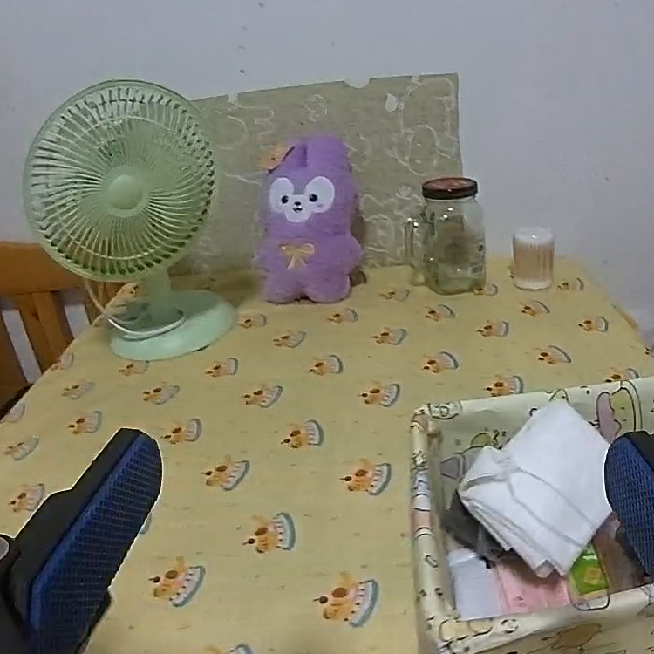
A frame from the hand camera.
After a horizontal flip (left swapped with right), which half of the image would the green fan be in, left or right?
right

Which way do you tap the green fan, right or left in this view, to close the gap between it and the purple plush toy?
right

